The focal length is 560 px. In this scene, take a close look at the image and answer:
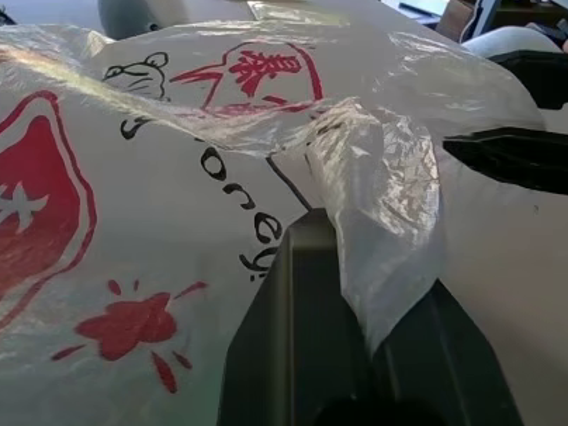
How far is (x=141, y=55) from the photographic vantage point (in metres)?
0.17

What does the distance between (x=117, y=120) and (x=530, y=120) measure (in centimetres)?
16.4

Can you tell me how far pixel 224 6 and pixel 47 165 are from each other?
53.0 centimetres

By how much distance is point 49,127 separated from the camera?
138 millimetres

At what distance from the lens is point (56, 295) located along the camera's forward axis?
123 mm

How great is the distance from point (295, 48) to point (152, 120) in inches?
2.53

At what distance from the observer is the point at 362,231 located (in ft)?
0.23

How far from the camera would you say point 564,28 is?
3.216ft

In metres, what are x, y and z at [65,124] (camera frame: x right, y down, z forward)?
(-0.055, -0.022, 0.136)

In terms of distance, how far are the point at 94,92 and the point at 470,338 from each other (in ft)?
0.37

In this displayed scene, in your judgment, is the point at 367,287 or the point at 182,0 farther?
the point at 182,0

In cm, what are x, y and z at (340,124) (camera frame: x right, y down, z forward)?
(1.0, -1.5, 9.5)

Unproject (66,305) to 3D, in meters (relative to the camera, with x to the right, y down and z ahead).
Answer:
(-0.048, 0.020, 0.121)

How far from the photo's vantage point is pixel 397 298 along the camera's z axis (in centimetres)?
6.6

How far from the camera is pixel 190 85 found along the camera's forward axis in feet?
0.54

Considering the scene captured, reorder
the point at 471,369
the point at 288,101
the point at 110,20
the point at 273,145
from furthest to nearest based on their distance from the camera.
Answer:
the point at 110,20
the point at 288,101
the point at 273,145
the point at 471,369

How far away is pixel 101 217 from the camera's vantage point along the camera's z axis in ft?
0.41

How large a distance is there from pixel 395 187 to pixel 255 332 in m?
0.03

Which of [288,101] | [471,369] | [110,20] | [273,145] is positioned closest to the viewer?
[471,369]

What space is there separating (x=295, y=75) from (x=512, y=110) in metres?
0.10

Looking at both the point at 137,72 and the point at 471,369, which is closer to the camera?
the point at 471,369

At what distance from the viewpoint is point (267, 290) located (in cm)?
6.9
